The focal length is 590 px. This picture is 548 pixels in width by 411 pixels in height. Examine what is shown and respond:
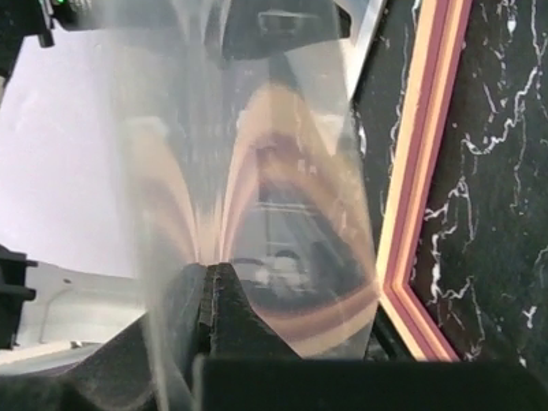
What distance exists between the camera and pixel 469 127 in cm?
37.2

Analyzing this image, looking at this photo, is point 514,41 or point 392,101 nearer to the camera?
point 514,41

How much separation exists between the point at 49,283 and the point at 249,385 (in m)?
0.521

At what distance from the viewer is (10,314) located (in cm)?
47.3

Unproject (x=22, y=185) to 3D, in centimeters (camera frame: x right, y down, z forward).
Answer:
(-34.6, -2.8, 79.1)

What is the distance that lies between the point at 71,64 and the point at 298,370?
0.767m

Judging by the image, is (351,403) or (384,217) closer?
(351,403)

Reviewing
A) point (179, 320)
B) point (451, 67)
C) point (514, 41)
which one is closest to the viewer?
point (179, 320)

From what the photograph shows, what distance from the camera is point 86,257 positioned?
0.881m

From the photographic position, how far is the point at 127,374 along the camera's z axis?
7.5 centimetres

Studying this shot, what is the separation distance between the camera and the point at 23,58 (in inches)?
27.93

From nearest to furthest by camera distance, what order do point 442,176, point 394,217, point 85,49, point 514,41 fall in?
1. point 514,41
2. point 442,176
3. point 394,217
4. point 85,49

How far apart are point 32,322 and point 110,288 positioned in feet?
0.246

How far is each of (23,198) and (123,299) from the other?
1.153ft

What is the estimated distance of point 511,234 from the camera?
0.352 meters

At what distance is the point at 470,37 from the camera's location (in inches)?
13.89

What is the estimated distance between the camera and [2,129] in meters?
0.744

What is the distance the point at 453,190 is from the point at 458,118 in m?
0.051

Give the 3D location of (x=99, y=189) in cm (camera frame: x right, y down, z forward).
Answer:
(-25.0, -2.3, 83.0)

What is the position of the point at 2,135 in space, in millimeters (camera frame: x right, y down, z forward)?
(-355, -91, 749)

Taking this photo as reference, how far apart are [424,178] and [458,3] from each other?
0.406 ft

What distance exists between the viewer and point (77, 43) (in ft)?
2.359

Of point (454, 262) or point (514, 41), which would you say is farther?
point (454, 262)
